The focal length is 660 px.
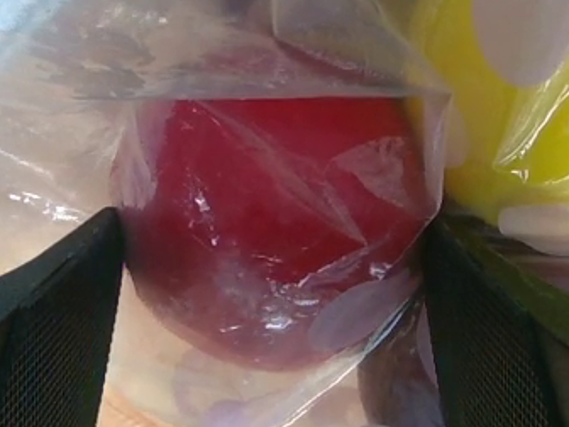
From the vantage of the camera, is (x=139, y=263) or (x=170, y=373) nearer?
(x=139, y=263)

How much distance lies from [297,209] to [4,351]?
0.182ft

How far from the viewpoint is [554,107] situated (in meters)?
0.12

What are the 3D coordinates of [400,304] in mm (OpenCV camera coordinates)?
(24, 19, 141)

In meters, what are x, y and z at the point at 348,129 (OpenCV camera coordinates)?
(0.012, -0.016, 0.123)

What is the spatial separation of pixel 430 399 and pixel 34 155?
0.13m

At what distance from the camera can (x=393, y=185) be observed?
12.4cm

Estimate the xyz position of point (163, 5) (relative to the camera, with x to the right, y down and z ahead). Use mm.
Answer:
(-34, -58, 179)

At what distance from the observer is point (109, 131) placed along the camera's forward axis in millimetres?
190

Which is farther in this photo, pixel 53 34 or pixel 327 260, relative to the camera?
pixel 53 34

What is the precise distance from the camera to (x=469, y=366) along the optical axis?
0.11 meters

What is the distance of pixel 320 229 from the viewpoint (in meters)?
0.12

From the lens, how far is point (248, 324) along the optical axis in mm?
128

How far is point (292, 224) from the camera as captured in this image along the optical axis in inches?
4.76

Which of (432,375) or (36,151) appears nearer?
(432,375)

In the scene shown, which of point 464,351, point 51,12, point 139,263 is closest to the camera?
point 464,351

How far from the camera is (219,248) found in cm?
12.2

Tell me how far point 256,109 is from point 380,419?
0.08 metres

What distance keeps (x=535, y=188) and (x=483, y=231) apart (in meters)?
0.01

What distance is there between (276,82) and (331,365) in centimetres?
6.1

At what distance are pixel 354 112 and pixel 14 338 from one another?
0.230 ft

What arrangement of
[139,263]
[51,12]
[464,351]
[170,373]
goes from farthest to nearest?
1. [170,373]
2. [51,12]
3. [139,263]
4. [464,351]

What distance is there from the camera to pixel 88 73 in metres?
0.19
